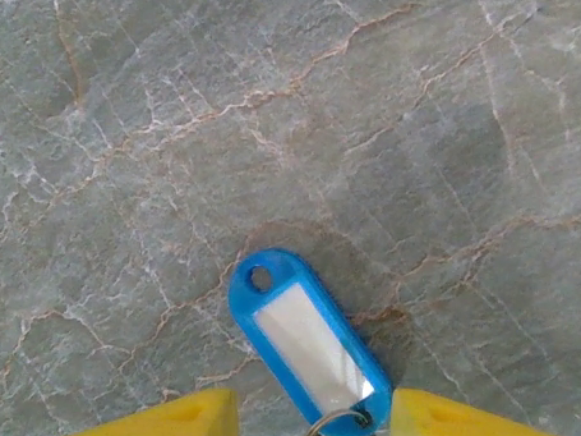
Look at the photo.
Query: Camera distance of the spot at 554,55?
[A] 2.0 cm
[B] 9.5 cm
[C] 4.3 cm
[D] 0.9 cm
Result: B
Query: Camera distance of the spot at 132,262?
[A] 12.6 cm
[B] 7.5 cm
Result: A
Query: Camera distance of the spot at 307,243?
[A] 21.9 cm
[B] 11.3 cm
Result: B
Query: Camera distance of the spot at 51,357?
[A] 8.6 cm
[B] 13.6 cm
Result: B
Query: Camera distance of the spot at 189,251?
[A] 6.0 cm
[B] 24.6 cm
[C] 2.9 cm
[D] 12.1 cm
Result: D
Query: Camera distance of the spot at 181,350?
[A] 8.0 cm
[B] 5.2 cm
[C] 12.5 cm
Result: C
